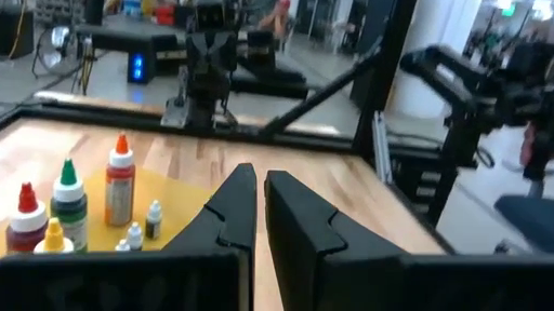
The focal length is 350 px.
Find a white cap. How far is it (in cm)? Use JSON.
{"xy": [134, 235], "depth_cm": 37.2}
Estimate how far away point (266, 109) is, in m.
1.12
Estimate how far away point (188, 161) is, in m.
0.64
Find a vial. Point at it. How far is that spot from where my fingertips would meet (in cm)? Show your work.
Where the fingertips would meet: at (265, 181), depth ≈ 11.0 cm
Vial: at (154, 219), depth ≈ 41.8 cm
Forward = object depth - fingertip depth = 41.8 - 11.0 = 30.8 cm
Right of the fingertips ≈ -10.4 cm
Down from the fingertips ≈ 10.0 cm
Distance = √(forward² + right² + down²) = √(30.8² + (-10.4)² + 10.0²) = 34.0 cm
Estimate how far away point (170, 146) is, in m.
0.68
